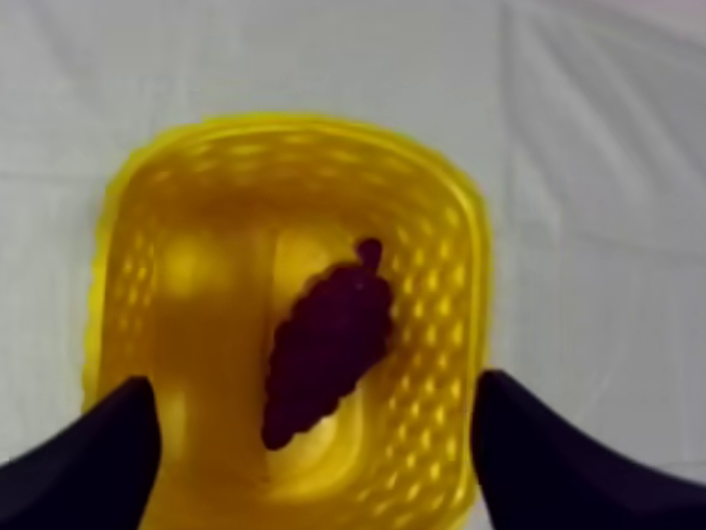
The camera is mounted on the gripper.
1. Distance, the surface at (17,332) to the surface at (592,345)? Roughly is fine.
15 in
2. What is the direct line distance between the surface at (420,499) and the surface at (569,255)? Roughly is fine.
8 in
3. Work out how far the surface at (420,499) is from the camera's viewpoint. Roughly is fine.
11 in
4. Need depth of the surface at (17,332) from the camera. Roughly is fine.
12 in
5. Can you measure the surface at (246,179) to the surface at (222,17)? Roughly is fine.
5 in
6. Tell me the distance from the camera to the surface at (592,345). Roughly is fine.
15 in
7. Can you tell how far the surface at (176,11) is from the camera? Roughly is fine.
14 in
